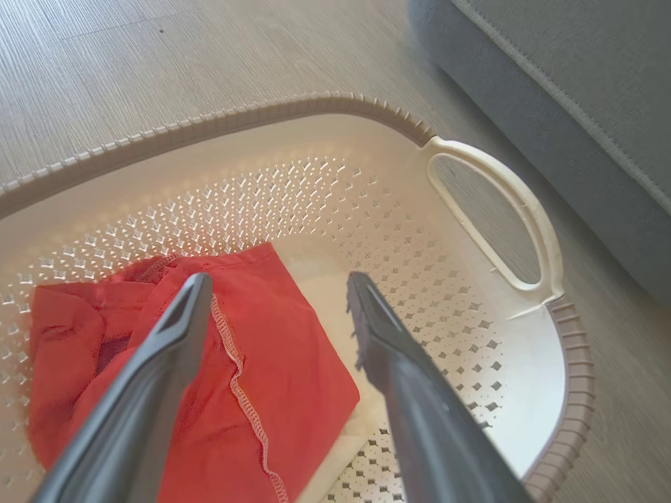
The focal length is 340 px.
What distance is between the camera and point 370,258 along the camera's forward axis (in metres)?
0.301

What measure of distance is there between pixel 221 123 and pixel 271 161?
50 millimetres

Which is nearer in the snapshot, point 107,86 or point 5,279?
point 5,279

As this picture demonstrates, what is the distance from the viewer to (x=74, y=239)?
0.174 meters

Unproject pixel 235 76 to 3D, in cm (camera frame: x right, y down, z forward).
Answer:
(-12.8, -22.6, 41.9)

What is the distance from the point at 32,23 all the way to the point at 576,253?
2.435 ft

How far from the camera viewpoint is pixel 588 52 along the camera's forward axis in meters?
0.317

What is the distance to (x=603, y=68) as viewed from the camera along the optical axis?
0.315 metres

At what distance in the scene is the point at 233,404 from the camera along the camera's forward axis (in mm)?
212

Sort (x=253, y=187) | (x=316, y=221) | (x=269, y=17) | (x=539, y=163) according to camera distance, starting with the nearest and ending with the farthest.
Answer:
(x=253, y=187)
(x=316, y=221)
(x=539, y=163)
(x=269, y=17)

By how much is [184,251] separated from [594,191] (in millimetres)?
404

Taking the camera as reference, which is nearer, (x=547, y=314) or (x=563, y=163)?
(x=547, y=314)

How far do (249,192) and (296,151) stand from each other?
45 mm

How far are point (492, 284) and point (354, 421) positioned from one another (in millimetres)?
143

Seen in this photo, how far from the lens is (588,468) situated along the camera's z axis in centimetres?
35.6

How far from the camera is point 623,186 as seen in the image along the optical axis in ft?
1.146

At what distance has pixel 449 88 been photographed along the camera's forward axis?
0.534 metres

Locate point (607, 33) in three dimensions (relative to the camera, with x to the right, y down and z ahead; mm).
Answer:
(229, -185, 301)

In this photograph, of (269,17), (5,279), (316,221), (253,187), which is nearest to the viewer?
(5,279)

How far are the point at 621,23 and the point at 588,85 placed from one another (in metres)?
0.052

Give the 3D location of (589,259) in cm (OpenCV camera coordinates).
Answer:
(31.9, 1.0, 46.9)

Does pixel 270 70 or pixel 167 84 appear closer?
pixel 167 84

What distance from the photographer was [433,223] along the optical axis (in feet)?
0.794
